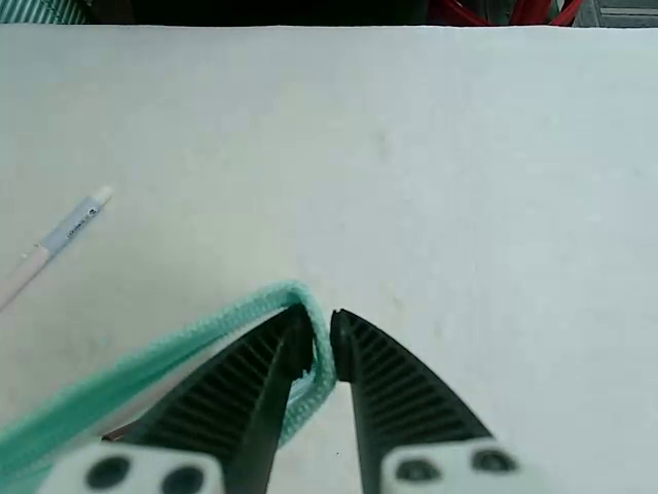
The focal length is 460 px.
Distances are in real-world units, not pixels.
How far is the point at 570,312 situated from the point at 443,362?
92mm

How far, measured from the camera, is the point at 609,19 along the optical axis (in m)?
1.304

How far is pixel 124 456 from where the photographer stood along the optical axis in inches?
2.91

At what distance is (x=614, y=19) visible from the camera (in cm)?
130.2

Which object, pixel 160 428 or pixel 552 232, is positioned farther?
pixel 552 232

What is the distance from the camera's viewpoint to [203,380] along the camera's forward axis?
0.100 meters

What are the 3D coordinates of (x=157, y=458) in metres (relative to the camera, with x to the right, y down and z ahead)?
(-0.029, 0.033, 0.073)

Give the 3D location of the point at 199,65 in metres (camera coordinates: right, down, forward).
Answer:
(-0.115, -0.149, 0.381)

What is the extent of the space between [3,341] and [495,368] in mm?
333

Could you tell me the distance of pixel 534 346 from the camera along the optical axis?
30.7 cm

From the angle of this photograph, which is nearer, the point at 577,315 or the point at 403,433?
the point at 403,433

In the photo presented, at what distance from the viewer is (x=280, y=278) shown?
325mm

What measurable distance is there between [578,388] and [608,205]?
0.433 feet

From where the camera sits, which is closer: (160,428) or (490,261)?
(160,428)

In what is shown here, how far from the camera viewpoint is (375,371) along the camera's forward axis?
107 millimetres

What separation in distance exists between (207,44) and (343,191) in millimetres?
175

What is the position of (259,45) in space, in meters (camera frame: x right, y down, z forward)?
(-0.067, -0.166, 0.384)

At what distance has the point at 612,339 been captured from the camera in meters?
0.306

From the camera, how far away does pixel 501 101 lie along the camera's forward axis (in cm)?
36.1

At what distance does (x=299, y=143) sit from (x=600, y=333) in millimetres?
250

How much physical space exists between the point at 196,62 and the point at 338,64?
0.382 feet
